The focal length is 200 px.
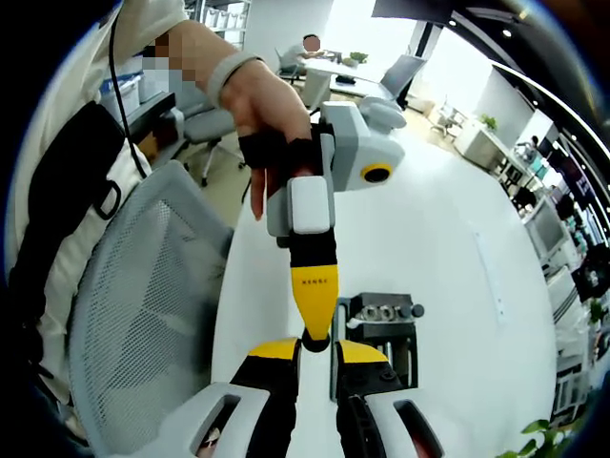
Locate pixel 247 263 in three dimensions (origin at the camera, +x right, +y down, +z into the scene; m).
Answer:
(-0.101, 0.032, 0.292)

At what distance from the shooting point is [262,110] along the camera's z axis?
13.0 cm

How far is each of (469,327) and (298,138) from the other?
0.432 meters

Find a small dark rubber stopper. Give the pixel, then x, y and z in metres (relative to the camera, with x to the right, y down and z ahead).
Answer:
(315, 344), at (0.000, 0.064, 0.117)

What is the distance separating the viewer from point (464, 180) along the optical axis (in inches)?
23.86

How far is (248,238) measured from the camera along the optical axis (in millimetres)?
315

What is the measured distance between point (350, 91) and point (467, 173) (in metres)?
0.601

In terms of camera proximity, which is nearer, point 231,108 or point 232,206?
point 231,108

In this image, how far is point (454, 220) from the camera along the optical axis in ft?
1.465

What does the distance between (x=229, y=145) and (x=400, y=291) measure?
1933 mm

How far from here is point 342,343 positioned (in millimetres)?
97

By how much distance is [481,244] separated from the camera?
0.426m

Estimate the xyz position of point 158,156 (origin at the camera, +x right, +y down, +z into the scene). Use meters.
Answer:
(-1.282, -0.705, 1.188)

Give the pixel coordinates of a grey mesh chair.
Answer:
(143, 315)

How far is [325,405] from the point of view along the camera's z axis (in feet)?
0.662

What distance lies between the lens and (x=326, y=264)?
10.8cm

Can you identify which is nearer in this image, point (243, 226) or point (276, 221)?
point (276, 221)

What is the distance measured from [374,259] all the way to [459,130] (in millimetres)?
4747

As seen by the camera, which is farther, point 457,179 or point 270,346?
point 457,179
